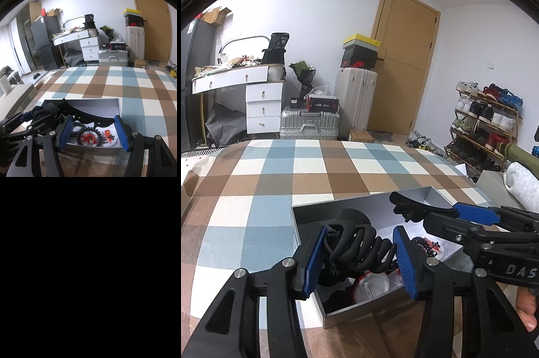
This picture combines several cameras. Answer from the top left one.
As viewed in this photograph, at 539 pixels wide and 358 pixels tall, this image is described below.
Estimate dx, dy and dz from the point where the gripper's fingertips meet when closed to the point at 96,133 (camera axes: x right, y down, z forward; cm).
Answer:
(0.5, 4.1, 1.9)

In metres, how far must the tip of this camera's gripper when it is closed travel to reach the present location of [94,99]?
0.05

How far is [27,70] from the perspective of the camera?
235.6 centimetres

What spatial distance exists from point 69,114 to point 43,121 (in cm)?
4.8

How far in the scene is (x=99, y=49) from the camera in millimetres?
1410

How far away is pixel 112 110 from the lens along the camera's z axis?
0.18 meters

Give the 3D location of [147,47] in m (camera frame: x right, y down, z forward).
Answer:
(1.297, -0.959, 1.367)

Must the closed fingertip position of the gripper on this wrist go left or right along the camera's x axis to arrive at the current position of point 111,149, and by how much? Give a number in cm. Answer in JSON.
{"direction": "right", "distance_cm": 2.3}

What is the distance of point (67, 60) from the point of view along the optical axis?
171.4 centimetres

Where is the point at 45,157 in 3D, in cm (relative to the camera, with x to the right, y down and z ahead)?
(-3.4, 5.0, 4.1)

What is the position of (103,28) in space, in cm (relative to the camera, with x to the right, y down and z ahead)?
(25.7, -116.3, 131.0)

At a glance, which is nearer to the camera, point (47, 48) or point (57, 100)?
point (57, 100)

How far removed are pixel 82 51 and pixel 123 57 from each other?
1.06 metres

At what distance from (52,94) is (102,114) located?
22.8cm

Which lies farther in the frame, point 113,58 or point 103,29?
point 103,29

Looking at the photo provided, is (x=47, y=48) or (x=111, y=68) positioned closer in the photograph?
(x=111, y=68)

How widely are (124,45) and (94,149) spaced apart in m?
1.28

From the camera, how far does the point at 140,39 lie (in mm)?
997

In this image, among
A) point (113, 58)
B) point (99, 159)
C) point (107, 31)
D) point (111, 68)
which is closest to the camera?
point (99, 159)

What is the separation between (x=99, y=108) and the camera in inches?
7.06

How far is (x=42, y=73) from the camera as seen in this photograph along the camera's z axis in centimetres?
200.3

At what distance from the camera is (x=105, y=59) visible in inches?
48.89

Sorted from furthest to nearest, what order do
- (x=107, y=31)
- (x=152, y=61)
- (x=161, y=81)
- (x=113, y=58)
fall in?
1. (x=152, y=61)
2. (x=107, y=31)
3. (x=113, y=58)
4. (x=161, y=81)

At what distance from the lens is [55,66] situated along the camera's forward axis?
6.212 feet

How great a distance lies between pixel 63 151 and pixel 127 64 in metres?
1.34

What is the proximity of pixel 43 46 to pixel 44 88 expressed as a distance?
5.804 ft

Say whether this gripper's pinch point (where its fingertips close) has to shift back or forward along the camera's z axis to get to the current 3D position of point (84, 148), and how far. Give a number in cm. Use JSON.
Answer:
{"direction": "back", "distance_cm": 1.9}
